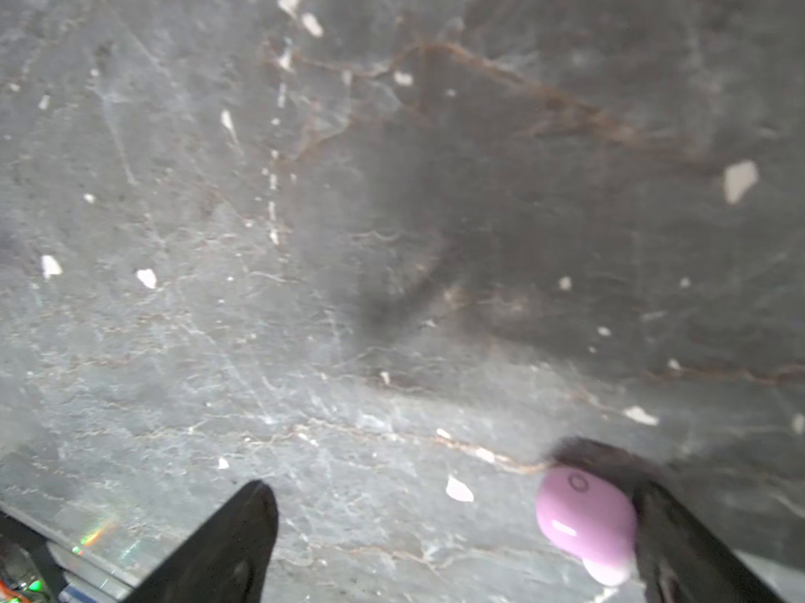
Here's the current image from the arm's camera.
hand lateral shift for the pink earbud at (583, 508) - Right 0.03 m.
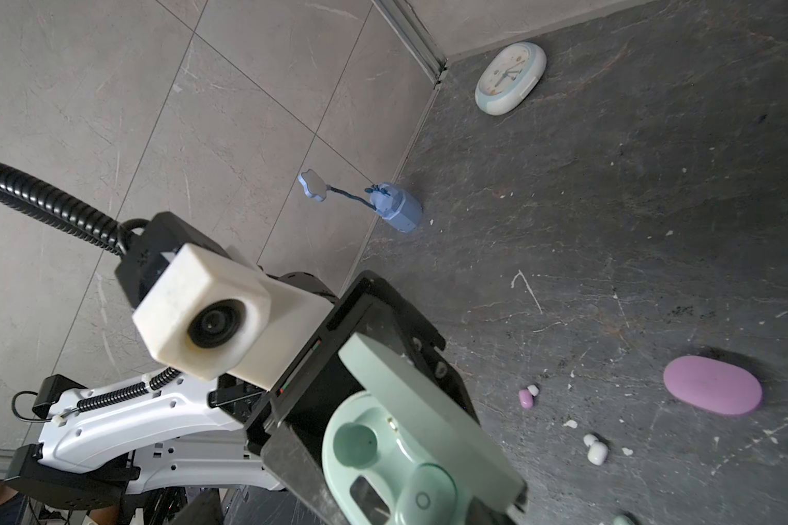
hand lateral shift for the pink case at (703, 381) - Right 0.31 m.
